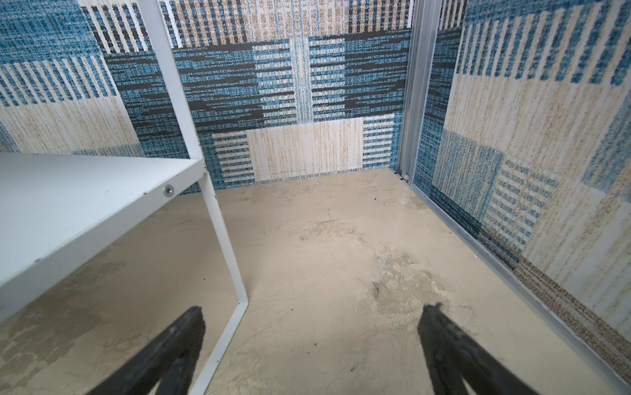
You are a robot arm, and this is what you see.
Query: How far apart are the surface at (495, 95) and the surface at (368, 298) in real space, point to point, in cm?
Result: 30.3 centimeters.
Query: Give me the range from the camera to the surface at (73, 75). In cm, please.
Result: 38.8 centimeters.
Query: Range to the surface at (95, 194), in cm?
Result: 12.7 centimeters.
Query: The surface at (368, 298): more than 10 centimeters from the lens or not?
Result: Yep.
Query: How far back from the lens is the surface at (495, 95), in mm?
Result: 301 millimeters.
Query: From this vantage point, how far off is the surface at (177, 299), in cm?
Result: 26.0 centimeters.
